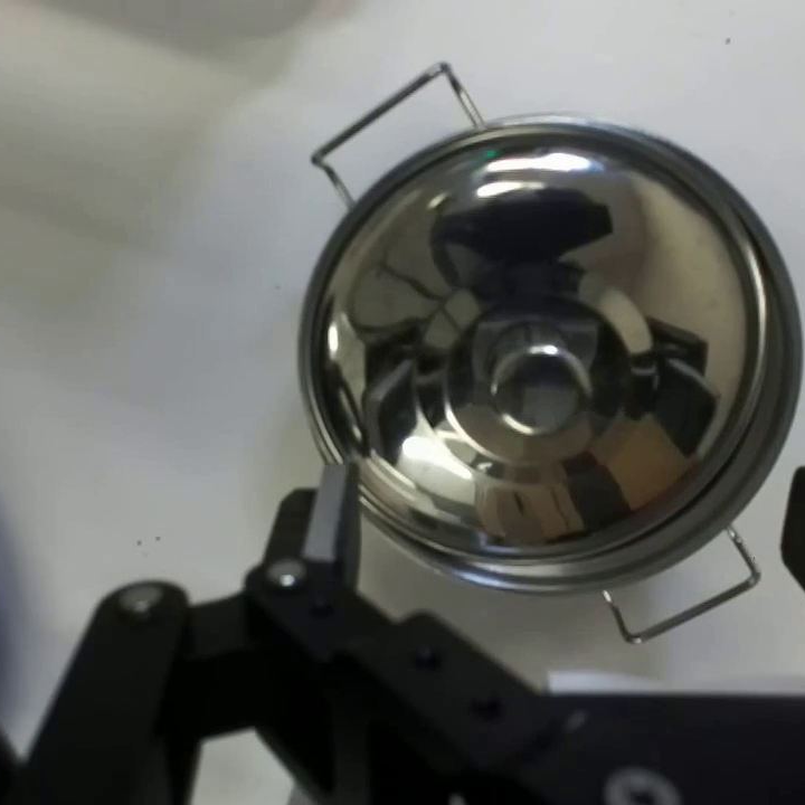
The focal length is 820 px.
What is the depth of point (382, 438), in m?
0.180
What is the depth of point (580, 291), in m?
0.168
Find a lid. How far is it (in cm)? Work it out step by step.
Position in the image: (537, 316)
Opposite edges: (303, 339), (766, 339)
Size in pixels = 766 - 303 = 463 px
True size ≈ 9.5 cm
Distance = focal length × true size / size in pixels = 820 × 9.5 / 463 = 16.8 cm
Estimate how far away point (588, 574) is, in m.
0.178
